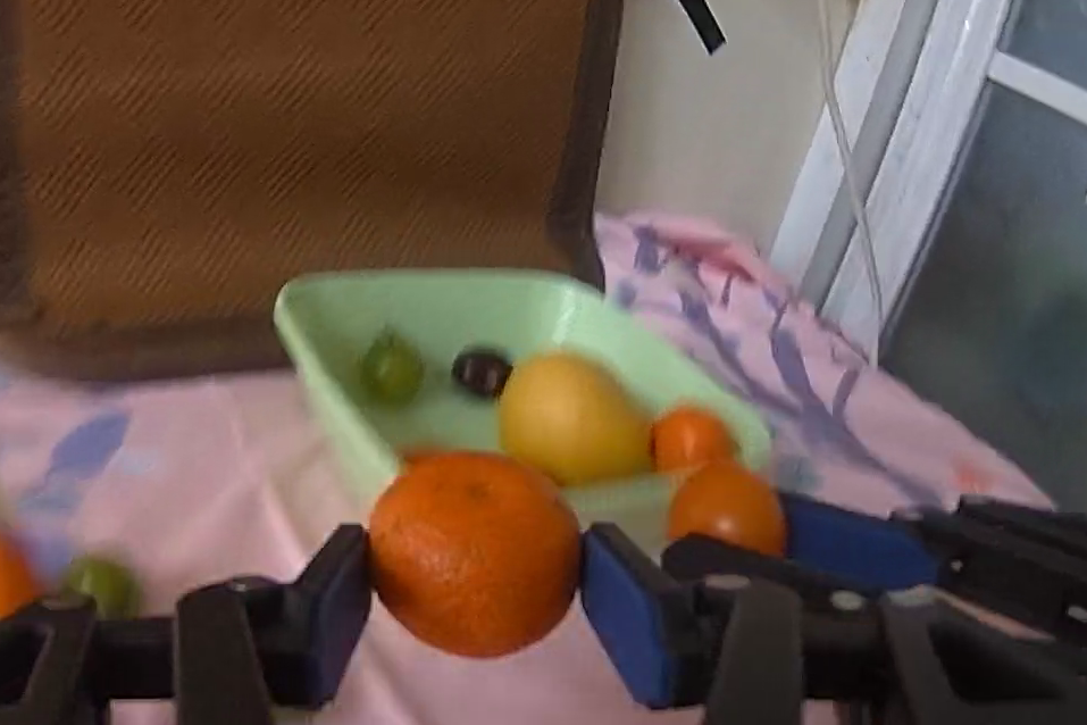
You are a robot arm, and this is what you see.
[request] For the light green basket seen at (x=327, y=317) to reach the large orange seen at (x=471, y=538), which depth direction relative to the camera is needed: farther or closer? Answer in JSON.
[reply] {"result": "closer"}
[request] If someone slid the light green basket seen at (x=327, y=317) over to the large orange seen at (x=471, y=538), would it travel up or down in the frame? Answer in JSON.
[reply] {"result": "down"}
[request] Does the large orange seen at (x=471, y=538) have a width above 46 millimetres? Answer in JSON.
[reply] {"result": false}
